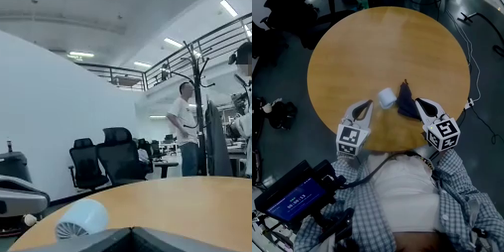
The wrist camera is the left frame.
- the spot at pixel (68, 64) depth from viewpoint (meters): 2.66
- the spot at pixel (92, 108) depth from viewpoint (meters): 2.80
- the spot at pixel (214, 72) depth from viewpoint (meters): 3.08
- the spot at pixel (127, 113) depth from viewpoint (meters): 3.23
